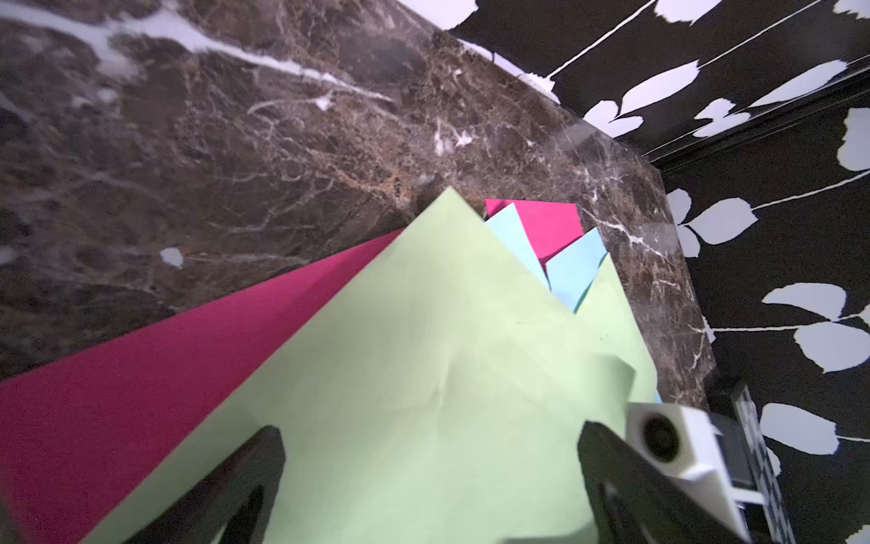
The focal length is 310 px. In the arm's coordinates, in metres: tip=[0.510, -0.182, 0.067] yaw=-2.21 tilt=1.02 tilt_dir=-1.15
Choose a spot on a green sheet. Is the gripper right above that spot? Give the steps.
Green sheet: pixel (430, 395)
Spot straight below the gripper: (366, 425)
Offset right in the picture ~ 0.032 m
Offset up in the picture ~ 0.010 m
Picture right, in the arm's axes = (cos(yaw), sin(yaw)) = (cos(-2.21), sin(-2.21)) = (-0.597, -0.803)
Picture up, in the arm's axes = (-sin(yaw), cos(yaw)) = (0.803, -0.597)
Move = offset right * picture right + offset up * picture up = 0.032 * (-0.597, -0.803) + 0.010 * (0.803, -0.597) = (-0.011, -0.032) m
Target = tip + move = (0.510, -0.182) + (-0.011, -0.032) = (0.499, -0.214) m
Distance to move = sqrt((-0.011)**2 + (-0.032)**2) = 0.034 m
Lined up (within 0.02 m)? 0.034 >= 0.02, so no
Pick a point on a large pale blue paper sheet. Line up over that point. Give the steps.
Large pale blue paper sheet: pixel (572, 269)
Spot straight below the gripper: (366, 425)
Offset right in the picture ~ 0.199 m
Offset up in the picture ~ 0.108 m
Picture right, in the arm's axes = (cos(yaw), sin(yaw)) = (cos(-2.21), sin(-2.21)) = (-0.597, -0.803)
Picture up, in the arm's axes = (-sin(yaw), cos(yaw)) = (0.803, -0.597)
Move = offset right * picture right + offset up * picture up = 0.199 * (-0.597, -0.803) + 0.108 * (0.803, -0.597) = (-0.032, -0.224) m
Target = tip + move = (0.510, -0.182) + (-0.032, -0.224) = (0.478, -0.406) m
Distance to move = sqrt((-0.032)**2 + (-0.224)**2) = 0.226 m
Lined up to begin with (within 0.02 m)? 0.226 >= 0.02, so no
